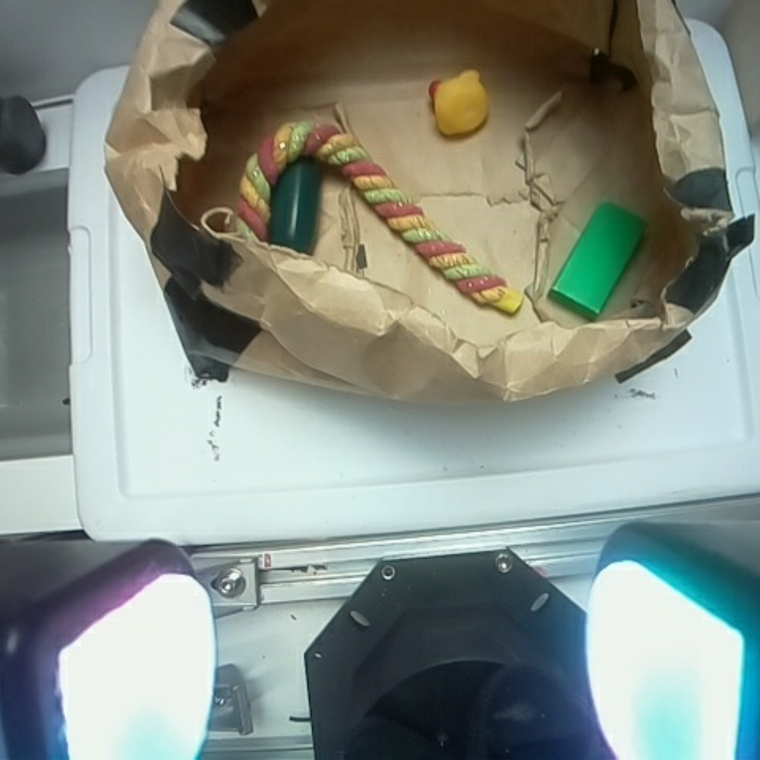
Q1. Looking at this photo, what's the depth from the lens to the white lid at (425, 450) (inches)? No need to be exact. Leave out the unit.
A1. 11

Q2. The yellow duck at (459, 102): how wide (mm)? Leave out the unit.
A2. 32

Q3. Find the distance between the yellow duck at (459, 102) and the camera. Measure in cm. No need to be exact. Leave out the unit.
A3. 28

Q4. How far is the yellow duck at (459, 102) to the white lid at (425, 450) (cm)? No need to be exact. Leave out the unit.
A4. 19

